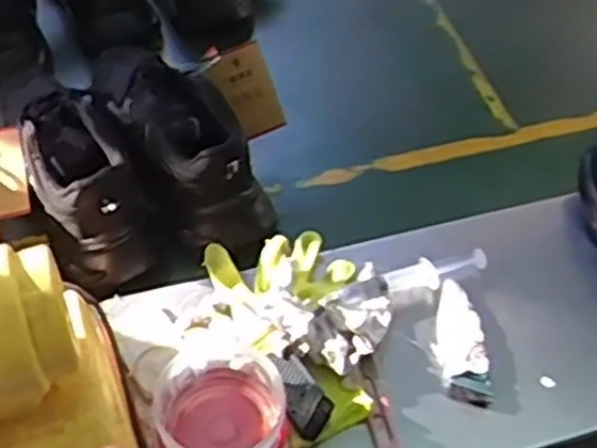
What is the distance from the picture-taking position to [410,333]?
2.409 feet

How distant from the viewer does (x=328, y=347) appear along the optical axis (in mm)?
697

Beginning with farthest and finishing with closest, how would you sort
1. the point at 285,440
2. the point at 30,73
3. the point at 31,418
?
1. the point at 30,73
2. the point at 285,440
3. the point at 31,418

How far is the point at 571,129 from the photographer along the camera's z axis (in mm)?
903

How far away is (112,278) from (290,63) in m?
0.45

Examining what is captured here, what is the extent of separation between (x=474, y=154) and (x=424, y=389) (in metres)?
0.29

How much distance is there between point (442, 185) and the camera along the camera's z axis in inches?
35.28

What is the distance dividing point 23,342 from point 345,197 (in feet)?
1.43

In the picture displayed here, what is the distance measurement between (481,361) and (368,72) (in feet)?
1.57

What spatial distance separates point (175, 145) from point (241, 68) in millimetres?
141

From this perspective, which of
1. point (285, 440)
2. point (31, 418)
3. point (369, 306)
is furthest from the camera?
point (369, 306)

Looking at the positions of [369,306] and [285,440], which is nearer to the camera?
[285,440]

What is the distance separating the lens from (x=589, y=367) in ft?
2.39

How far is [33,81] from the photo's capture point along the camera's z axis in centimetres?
88.1

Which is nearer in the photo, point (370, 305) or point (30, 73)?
point (370, 305)

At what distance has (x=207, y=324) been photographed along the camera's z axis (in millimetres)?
714

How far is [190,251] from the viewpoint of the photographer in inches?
31.99

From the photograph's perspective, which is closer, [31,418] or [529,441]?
[31,418]

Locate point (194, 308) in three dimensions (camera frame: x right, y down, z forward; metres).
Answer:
(-0.094, 0.076, 0.739)

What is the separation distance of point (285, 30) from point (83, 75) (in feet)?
0.90

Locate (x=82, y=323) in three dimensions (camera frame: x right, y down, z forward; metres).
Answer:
(-0.171, 0.079, 0.647)

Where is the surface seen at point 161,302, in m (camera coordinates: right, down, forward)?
(-0.125, 0.071, 0.747)

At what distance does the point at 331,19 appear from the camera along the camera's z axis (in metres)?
1.12
